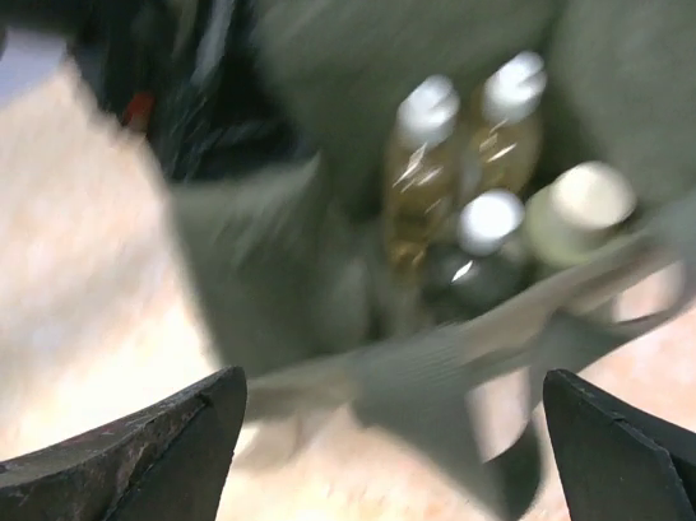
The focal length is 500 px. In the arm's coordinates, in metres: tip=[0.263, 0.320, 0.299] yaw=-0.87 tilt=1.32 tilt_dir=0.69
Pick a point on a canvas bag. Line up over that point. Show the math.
Canvas bag: at (664, 92)
Going straight down, the gripper lands at: (392, 404)
Offset right in the picture: about 0.135 m
Offset up in the picture: about 0.162 m
Picture right, in the arm's axes = (cos(yaw), sin(yaw)) = (cos(-0.87), sin(-0.87)) = (0.645, -0.764)
Picture up, in the arm's axes = (-sin(yaw), cos(yaw)) = (0.764, 0.645)
Move = offset right * picture right + offset up * picture up = 0.135 * (0.645, -0.764) + 0.162 * (0.764, 0.645) = (0.211, 0.001) m
New position = tip + move = (0.263, 0.320) + (0.211, 0.001) = (0.474, 0.321) m
Length of the move = sqrt(0.211^2 + 0.001^2) = 0.211 m
Lined up to begin with (within 0.02 m)? 0.211 >= 0.02, so no
